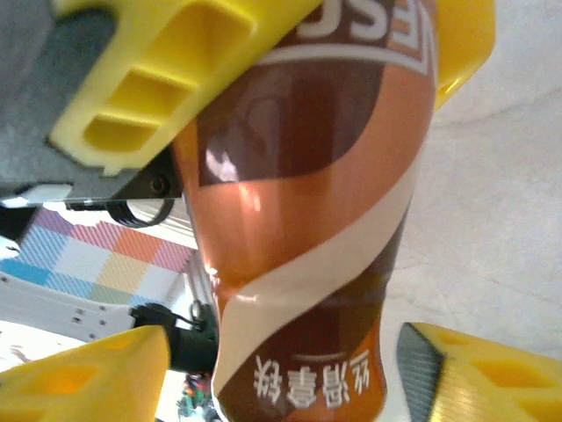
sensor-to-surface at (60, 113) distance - 1.8 inches.
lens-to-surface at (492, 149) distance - 11.6 inches.
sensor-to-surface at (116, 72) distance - 1.7 inches.
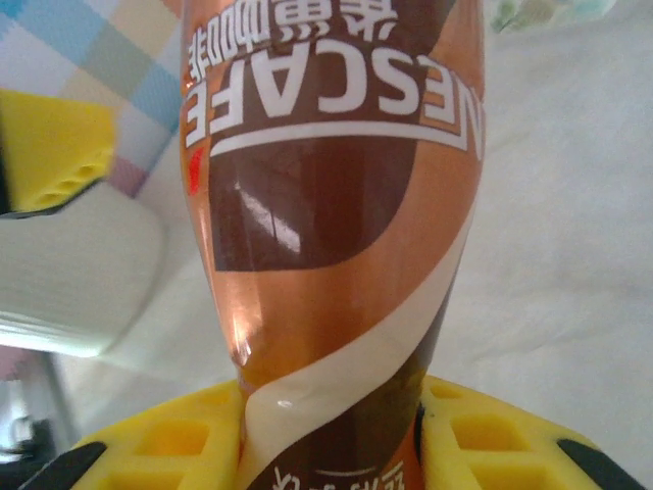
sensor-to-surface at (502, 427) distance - 2.6 inches.
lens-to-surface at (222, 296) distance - 2.4 inches.
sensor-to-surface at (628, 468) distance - 6.9 inches.
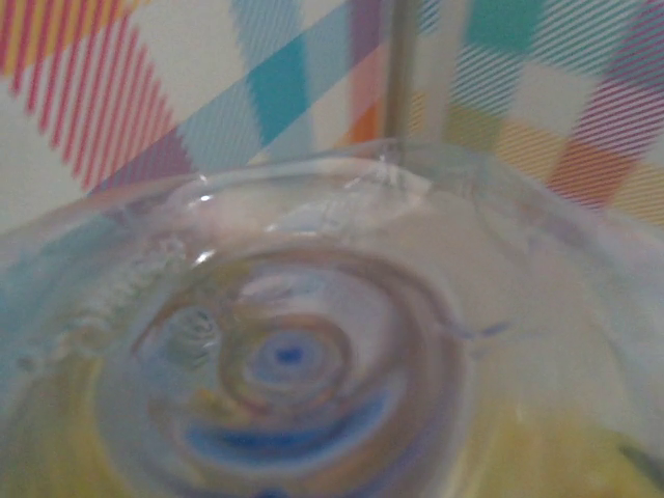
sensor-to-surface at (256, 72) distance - 14.8 inches.
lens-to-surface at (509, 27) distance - 19.6 inches.
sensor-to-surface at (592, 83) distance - 19.2 inches.
